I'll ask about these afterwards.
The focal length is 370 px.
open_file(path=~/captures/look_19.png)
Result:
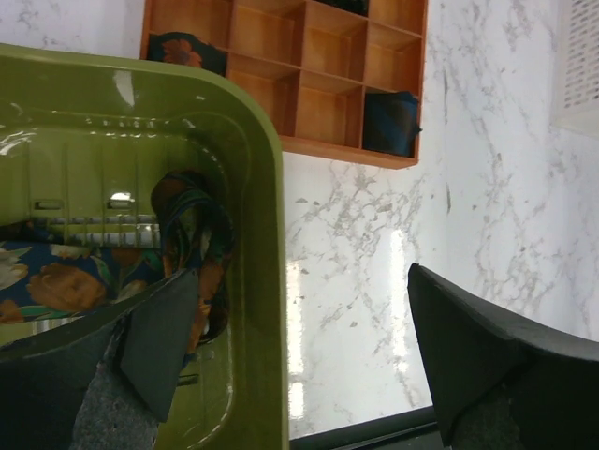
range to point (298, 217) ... 47.8 centimeters
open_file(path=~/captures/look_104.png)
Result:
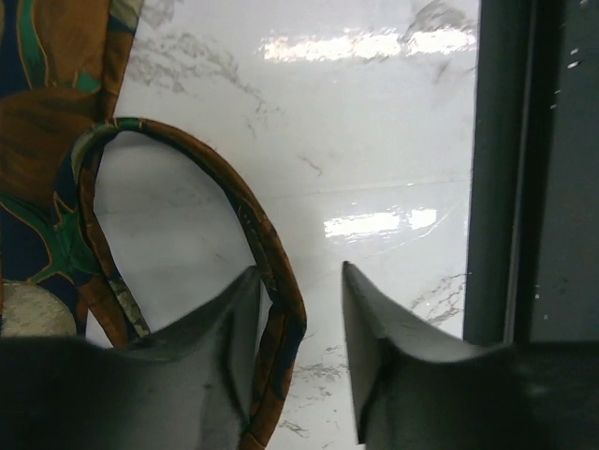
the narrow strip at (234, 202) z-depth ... 17.0 centimeters
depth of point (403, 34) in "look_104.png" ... 16.0 centimeters
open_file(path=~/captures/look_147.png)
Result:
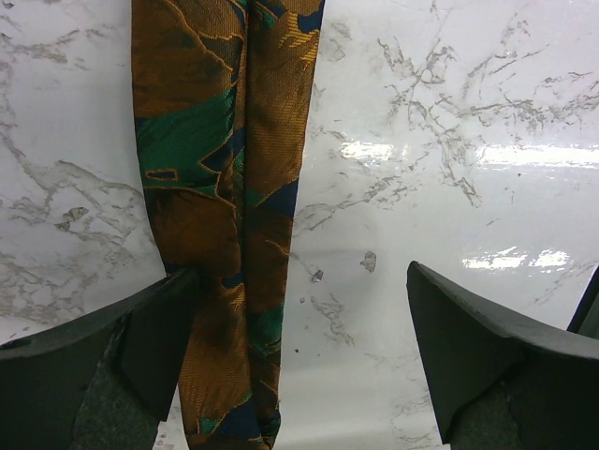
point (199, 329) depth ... 14.8 centimeters
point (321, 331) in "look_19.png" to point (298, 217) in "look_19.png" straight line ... 15.4 centimeters
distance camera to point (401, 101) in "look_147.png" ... 14.0 centimeters
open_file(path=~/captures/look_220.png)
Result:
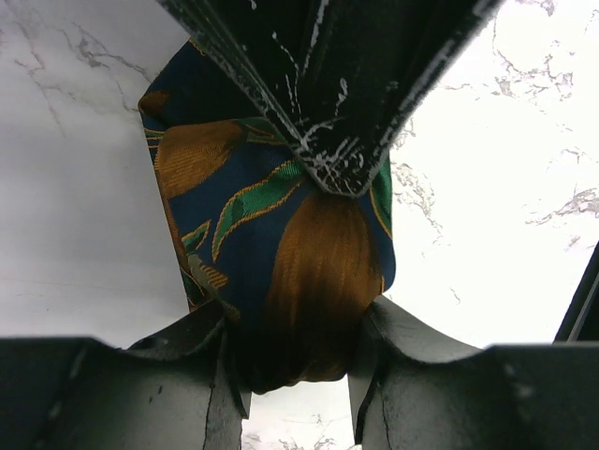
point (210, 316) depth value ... 9.2 centimeters
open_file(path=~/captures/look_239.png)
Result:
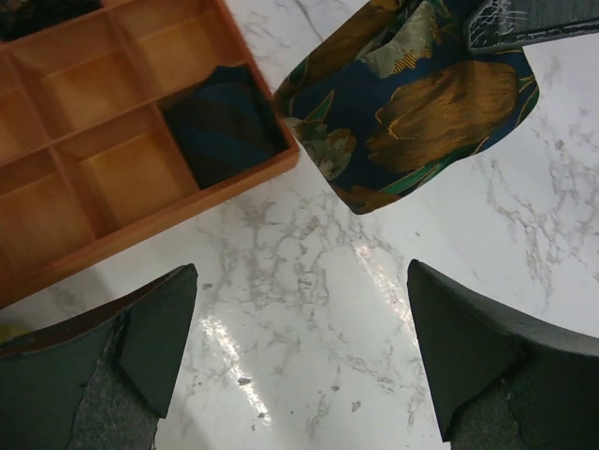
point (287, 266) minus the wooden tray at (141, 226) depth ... 5.5 centimeters
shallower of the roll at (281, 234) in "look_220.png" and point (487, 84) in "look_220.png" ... the roll at (281, 234) in "look_220.png"
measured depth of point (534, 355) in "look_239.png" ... 6.8 centimeters
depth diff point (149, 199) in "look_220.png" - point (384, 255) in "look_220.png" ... 3.8 centimeters
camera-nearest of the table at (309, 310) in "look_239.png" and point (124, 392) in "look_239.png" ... point (124, 392) in "look_239.png"
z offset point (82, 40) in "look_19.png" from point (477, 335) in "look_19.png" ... 29.9 centimeters
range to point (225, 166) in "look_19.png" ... 40.4 centimeters
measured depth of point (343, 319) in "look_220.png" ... 9.6 centimeters
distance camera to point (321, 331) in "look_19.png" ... 49.0 centimeters
